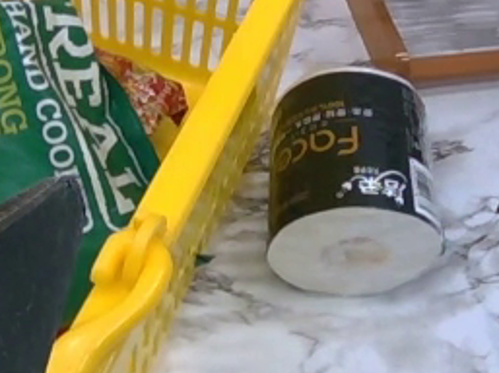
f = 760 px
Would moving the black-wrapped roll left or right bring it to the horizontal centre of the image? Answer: left
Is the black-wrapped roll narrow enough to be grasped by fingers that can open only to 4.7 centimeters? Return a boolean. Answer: False
